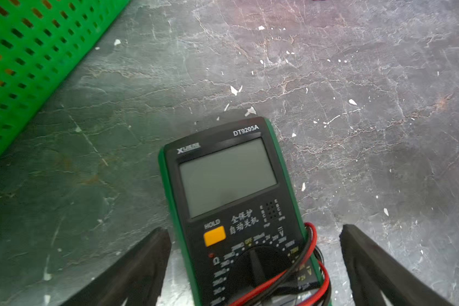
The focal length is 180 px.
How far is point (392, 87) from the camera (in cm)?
20.3
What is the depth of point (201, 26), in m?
0.177
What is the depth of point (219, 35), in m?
0.178
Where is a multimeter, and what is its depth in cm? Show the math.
Position in the image: (240, 226)
Edges: (174, 228), (294, 195)
Size in pixels = sqrt((294 - 174)^2 + (228 - 195)^2) = 124 px
Real size: about 7.7 cm
Distance from the camera = focal length * real size / size in pixels = 180 * 7.7 / 124 = 11.2 cm
